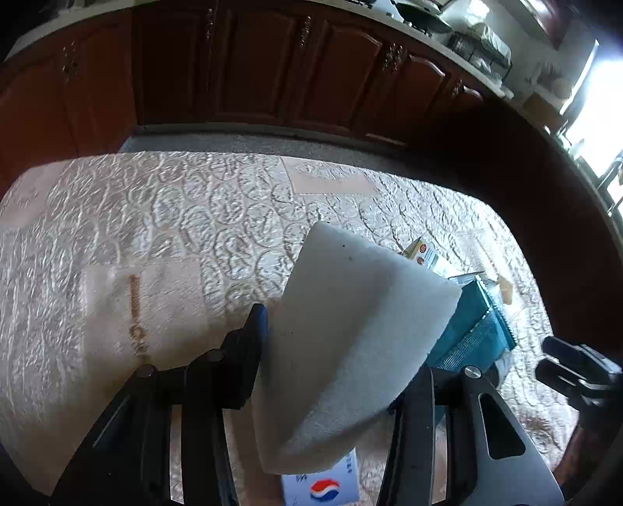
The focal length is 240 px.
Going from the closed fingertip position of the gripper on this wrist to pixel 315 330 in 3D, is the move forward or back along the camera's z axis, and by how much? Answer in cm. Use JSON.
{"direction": "back", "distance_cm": 5.8}

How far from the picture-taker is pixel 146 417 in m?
0.047

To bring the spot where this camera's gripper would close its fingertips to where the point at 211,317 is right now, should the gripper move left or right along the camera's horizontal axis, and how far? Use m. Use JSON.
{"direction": "left", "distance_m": 0.064}

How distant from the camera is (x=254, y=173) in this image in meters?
0.218

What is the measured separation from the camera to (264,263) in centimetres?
17.5

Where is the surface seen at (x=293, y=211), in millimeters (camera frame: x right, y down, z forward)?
(-14, -39, 207)

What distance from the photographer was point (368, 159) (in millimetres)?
1266

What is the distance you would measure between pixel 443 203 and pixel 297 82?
0.955 m

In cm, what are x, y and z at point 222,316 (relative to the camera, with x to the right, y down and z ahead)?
(-5.6, 3.9, 14.8)

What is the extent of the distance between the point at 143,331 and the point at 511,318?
14.81 inches

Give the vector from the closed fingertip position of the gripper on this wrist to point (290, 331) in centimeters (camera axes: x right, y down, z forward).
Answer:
(-0.7, -0.8, -4.5)

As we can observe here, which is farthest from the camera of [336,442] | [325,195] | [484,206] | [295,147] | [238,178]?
[295,147]

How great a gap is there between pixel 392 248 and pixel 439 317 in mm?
171

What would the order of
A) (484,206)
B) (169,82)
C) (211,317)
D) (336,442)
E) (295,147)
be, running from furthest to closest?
(295,147) → (169,82) → (484,206) → (211,317) → (336,442)

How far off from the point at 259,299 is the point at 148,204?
0.418 feet

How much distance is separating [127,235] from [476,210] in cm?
44.8

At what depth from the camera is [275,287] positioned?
6.60 inches

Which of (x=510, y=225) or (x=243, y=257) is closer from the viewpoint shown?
(x=243, y=257)

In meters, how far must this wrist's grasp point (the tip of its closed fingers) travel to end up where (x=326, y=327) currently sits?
0.064

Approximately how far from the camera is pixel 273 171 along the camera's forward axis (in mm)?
228

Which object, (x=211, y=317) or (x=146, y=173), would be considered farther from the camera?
(x=146, y=173)

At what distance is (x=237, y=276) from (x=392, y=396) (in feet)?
0.432

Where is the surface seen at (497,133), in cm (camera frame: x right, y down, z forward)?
(116.1, -76.3, 99.5)

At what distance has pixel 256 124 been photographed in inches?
41.05

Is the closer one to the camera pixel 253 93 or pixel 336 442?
pixel 336 442

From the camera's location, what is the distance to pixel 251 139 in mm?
1073

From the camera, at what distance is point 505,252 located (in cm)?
28.0
